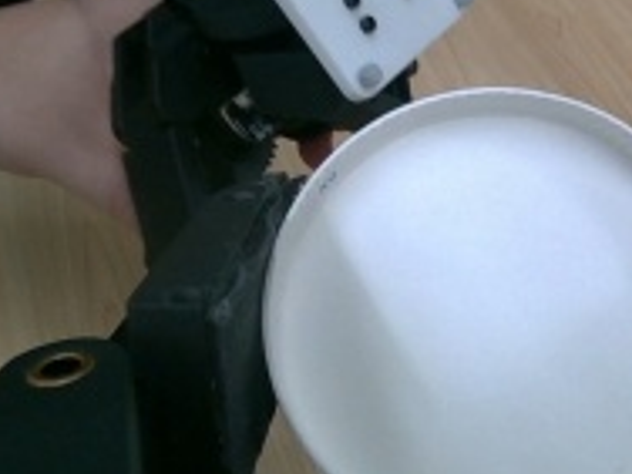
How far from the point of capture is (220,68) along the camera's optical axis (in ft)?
0.686

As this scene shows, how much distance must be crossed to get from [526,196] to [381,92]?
0.182 meters

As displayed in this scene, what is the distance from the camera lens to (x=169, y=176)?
0.206m

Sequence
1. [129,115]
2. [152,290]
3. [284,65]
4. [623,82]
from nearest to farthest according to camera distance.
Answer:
[152,290] → [284,65] → [129,115] → [623,82]

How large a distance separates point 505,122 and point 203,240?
0.038m

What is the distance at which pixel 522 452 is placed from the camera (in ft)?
0.250

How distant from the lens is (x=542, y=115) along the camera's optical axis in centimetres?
8.5

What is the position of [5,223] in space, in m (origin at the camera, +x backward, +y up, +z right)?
(-0.408, 0.008, -0.158)

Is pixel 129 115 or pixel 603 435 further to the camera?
pixel 129 115

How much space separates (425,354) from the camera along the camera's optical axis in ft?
0.265

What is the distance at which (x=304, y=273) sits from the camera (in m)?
0.086

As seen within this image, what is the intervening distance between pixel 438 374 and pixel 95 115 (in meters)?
0.188

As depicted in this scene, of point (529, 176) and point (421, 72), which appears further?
point (421, 72)

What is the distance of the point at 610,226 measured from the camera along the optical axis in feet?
0.266

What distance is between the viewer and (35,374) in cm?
7.2

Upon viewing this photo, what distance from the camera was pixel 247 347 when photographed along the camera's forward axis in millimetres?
80

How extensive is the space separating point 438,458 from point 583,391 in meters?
0.017

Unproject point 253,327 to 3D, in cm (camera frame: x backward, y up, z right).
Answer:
(-8.1, -1.0, -0.6)

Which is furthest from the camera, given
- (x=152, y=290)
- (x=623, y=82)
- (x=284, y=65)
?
(x=623, y=82)

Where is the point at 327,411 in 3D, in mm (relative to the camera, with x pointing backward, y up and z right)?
(-81, -19, 2)

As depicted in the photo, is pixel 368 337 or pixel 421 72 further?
pixel 421 72

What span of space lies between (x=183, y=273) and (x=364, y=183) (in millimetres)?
24

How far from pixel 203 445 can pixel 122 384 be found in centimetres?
1.2
